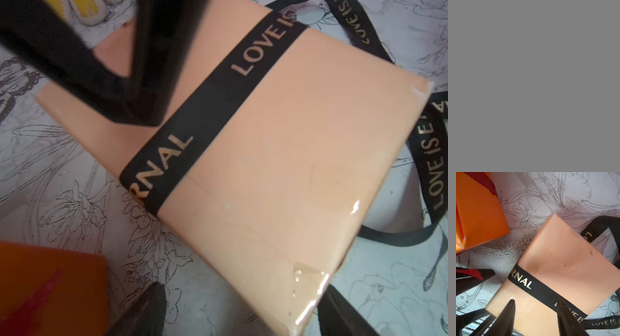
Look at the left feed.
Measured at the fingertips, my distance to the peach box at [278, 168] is 5.3 centimetres.
